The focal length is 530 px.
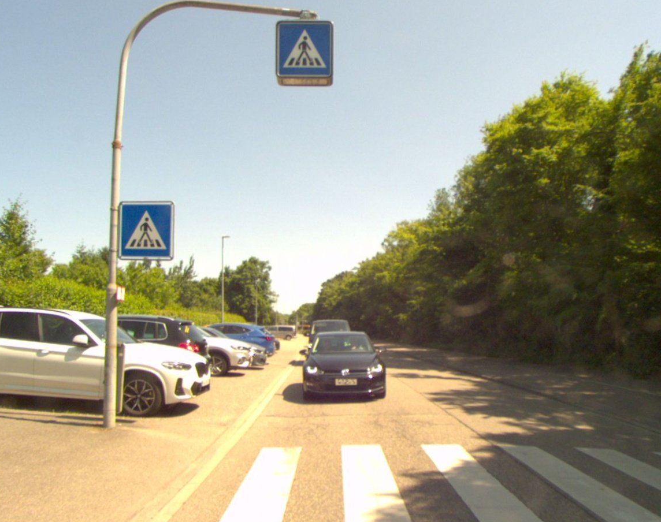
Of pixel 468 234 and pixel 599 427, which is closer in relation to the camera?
pixel 599 427

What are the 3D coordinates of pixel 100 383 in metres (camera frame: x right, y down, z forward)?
(-3.70, 1.96, 8.22)

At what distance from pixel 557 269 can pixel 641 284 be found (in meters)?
3.09

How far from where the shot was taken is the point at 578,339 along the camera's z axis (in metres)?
21.2

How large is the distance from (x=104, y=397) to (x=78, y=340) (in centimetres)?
207

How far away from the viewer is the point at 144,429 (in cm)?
760

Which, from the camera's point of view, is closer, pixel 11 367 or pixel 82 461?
pixel 82 461

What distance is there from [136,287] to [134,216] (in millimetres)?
22384

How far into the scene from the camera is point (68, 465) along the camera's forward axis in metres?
5.80

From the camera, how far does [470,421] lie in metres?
9.12

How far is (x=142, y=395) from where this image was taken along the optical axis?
884cm

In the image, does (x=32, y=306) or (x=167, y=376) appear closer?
(x=167, y=376)

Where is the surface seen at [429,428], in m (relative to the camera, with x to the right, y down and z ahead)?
(1.63, 2.76, 8.37)

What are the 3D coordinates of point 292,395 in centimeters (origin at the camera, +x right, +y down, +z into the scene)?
(-94, 329, 1250)

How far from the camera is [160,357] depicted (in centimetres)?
918

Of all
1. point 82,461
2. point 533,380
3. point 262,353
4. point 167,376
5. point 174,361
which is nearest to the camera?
point 82,461

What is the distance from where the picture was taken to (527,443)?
7.33 meters

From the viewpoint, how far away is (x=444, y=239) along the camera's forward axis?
31.1m

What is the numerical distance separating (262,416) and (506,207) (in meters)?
15.7

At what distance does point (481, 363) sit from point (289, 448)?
65.6ft

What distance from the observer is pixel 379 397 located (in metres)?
11.1

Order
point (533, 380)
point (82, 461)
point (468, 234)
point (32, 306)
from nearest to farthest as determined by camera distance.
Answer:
point (82, 461)
point (32, 306)
point (533, 380)
point (468, 234)

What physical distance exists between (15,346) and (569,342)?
21282 millimetres
